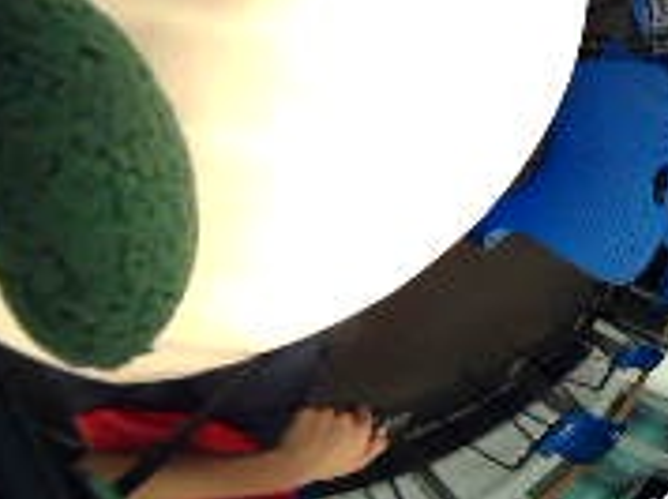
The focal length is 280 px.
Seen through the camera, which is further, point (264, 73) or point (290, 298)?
point (290, 298)

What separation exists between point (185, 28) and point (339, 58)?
0.284ft

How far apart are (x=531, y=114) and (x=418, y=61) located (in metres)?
0.132

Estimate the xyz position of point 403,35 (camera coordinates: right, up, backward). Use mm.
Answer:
(43, 127, -135)

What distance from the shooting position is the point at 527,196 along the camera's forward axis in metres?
0.518

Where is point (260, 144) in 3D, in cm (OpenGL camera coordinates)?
(-4.0, 5.5, -14.2)

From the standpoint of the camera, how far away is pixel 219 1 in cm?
10.0

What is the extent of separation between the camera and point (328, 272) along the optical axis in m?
0.190

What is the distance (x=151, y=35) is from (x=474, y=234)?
0.604 metres

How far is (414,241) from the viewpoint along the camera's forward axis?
0.664 ft

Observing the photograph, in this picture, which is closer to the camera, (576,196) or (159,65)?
(159,65)

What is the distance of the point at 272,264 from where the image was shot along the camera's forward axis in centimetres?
17.6

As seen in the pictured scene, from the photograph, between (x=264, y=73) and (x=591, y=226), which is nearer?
(x=264, y=73)

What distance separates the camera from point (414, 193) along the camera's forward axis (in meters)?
0.185

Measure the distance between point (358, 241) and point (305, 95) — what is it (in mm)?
97

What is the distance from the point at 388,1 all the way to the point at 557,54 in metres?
0.200

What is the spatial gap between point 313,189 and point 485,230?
48.6 centimetres

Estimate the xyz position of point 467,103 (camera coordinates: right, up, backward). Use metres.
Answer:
(0.096, 0.098, -0.169)

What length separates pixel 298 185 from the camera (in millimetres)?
159

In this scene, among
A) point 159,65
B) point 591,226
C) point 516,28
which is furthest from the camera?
point 591,226

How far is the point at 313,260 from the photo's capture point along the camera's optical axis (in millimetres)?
183

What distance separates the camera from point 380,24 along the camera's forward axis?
0.128 metres

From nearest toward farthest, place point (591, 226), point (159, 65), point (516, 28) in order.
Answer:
point (159, 65), point (516, 28), point (591, 226)
